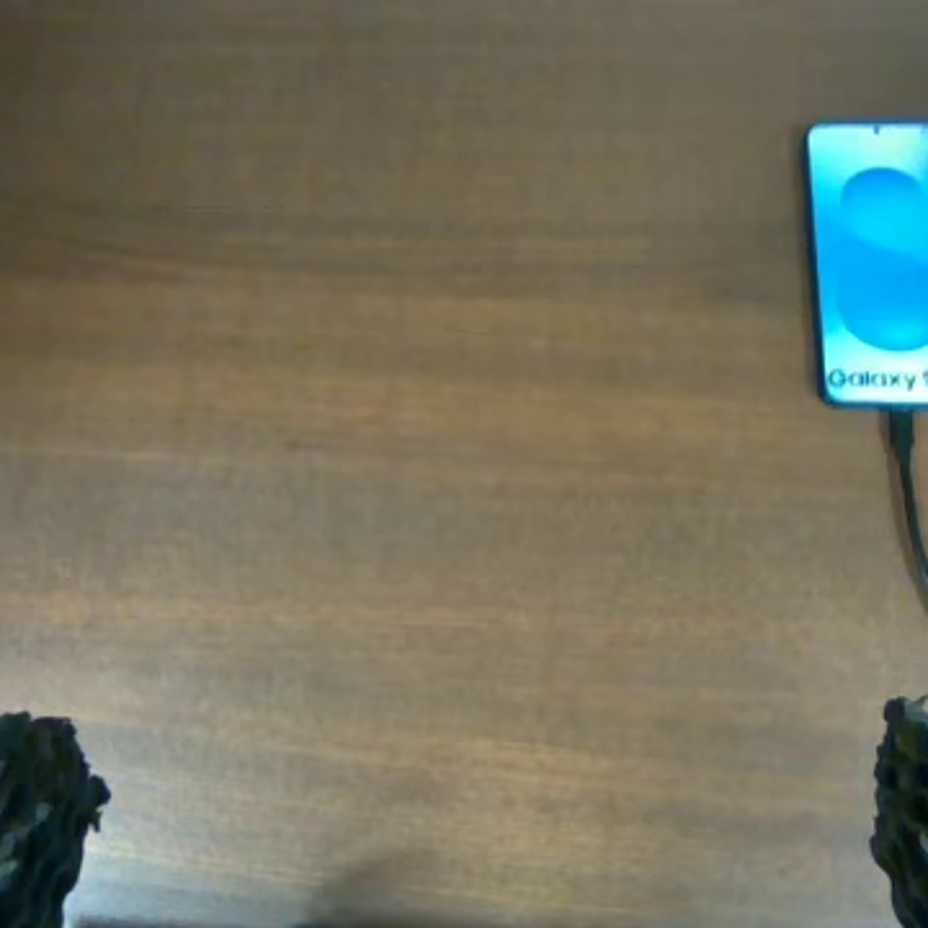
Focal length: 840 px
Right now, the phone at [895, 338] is 0.38 metres from the gripper tips.
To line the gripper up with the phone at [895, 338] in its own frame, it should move 0.20 metres right and 0.05 metres down.
